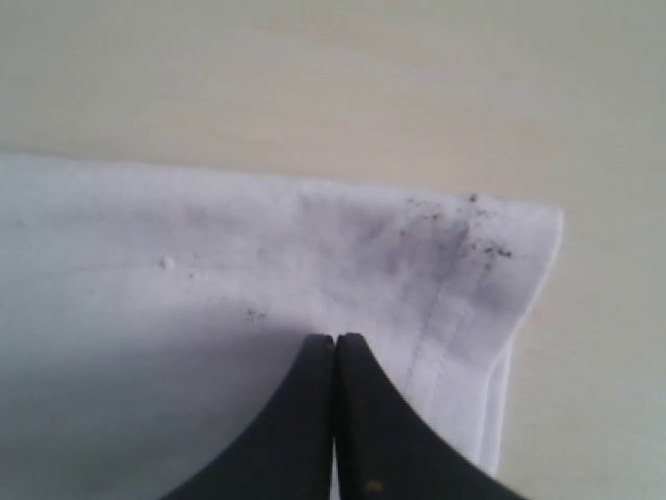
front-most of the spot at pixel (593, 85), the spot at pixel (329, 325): spot at pixel (329, 325)
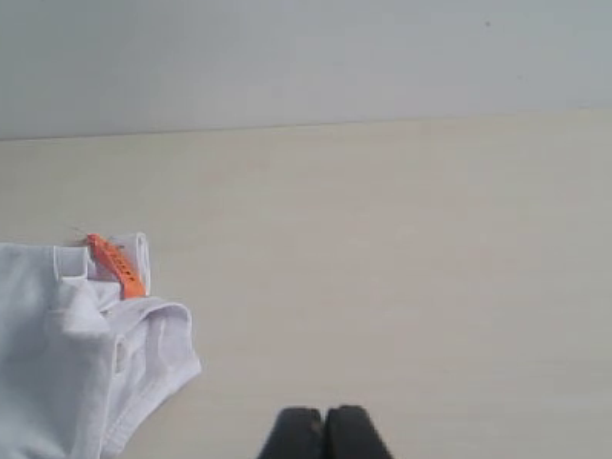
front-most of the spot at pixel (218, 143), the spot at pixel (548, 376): spot at pixel (548, 376)
